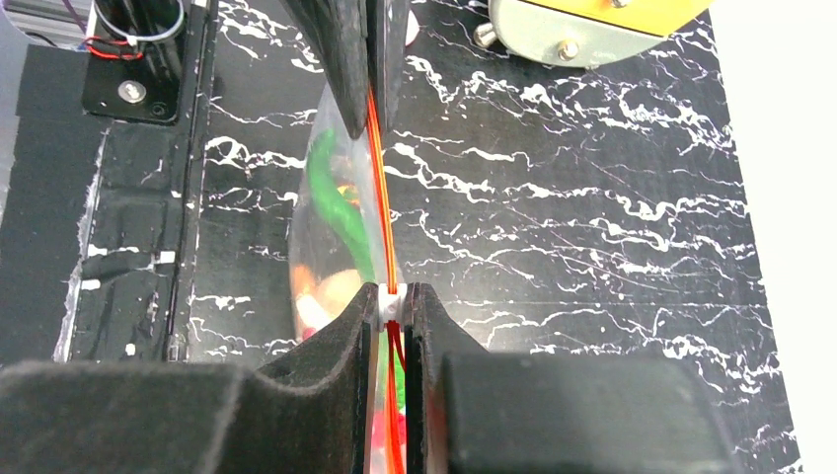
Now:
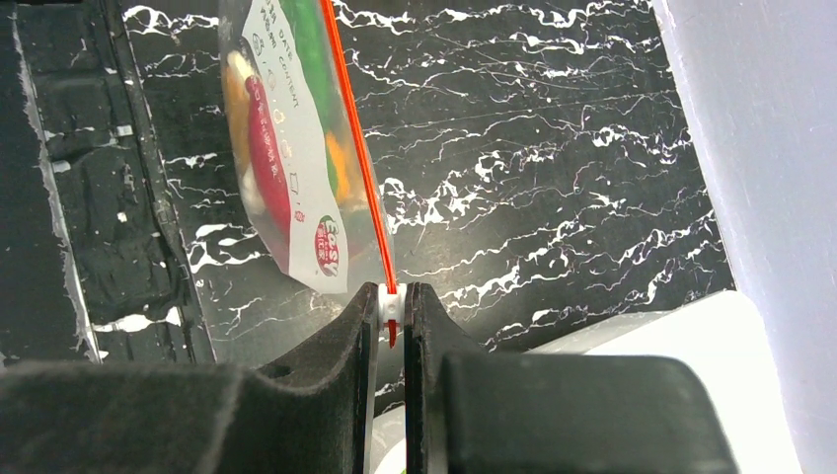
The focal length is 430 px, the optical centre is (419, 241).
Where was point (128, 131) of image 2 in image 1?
[170, 258]
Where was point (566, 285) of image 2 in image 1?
out of view
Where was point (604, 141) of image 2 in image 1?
[677, 353]
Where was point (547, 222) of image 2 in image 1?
hidden
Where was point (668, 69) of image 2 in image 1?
[760, 281]
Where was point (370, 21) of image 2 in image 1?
[447, 184]
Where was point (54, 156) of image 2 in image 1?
[87, 275]
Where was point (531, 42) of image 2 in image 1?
[612, 231]
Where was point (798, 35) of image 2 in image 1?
out of view
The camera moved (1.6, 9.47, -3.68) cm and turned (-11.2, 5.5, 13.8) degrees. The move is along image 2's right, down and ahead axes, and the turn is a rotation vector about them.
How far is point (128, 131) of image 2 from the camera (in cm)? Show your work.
Match in image 1: (170, 258)
Lens distortion: small
With the camera's turn undone = (170, 258) rotated by (11.2, -5.5, -13.8) degrees = (114, 241)
Disparity in y = 241 - 131 = 110 px
Pixels from centre = 241 - 241 = 0 px
Depth = (focal length × move down - pixels from centre × move ahead) / disparity = (430 × 9.47 - 0 × (-3.68)) / 110 = (4072.1 - 0) / 110 = 4072.1 / 110 = 37.0 cm
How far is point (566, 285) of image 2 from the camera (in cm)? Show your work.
Match in image 1: out of view, so can't triangulate
Depth ≈ 51.6 cm
